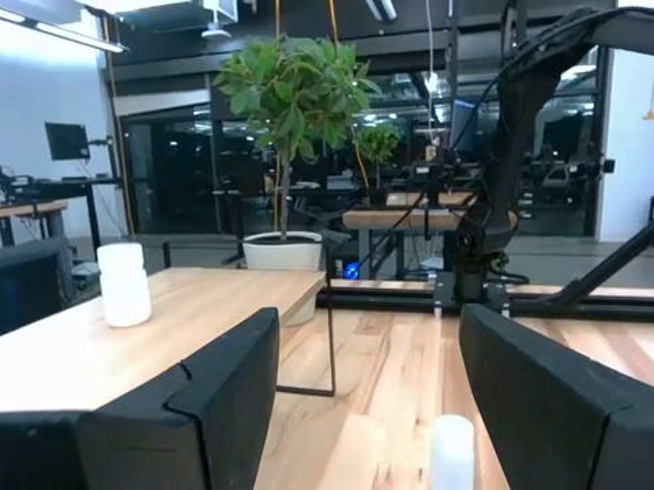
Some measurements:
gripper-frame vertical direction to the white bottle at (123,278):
down
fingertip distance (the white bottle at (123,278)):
28 centimeters
